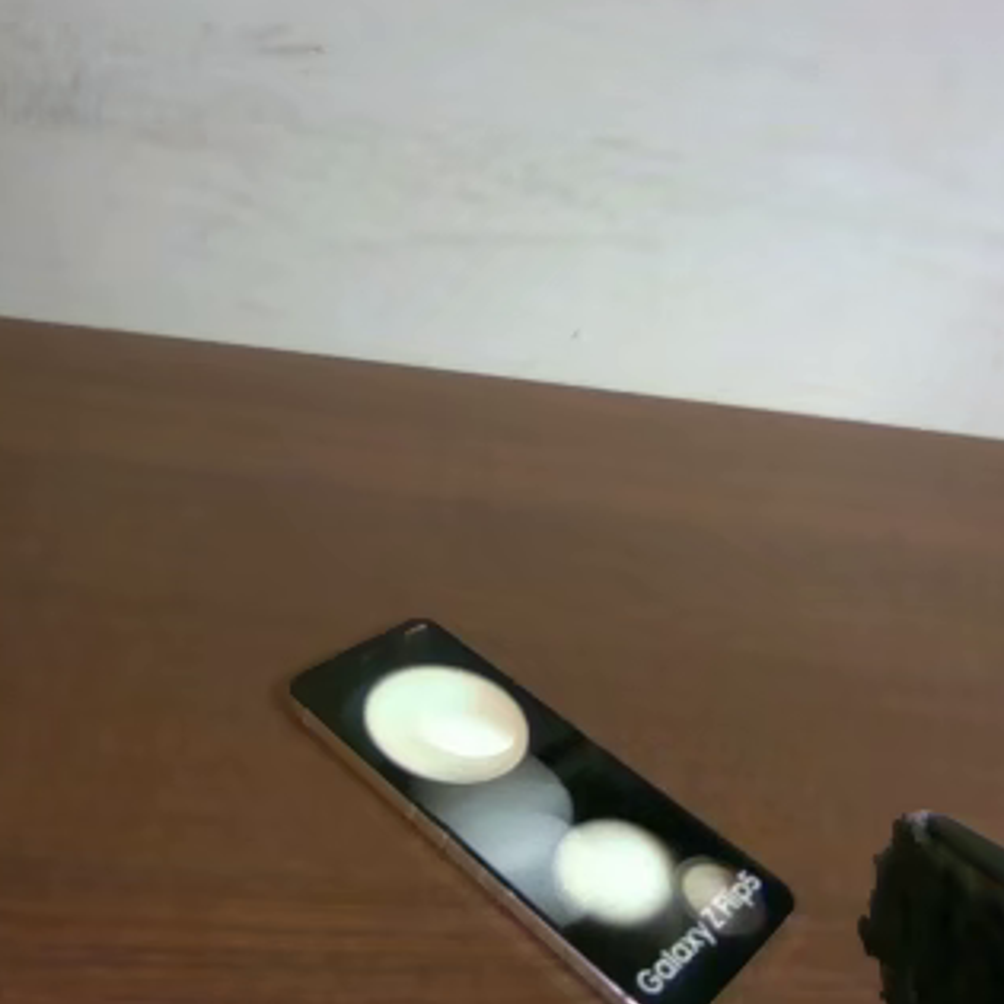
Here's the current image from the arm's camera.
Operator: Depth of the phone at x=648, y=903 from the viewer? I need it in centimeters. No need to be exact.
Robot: 30 cm.
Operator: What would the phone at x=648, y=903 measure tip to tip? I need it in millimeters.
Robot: 164 mm.
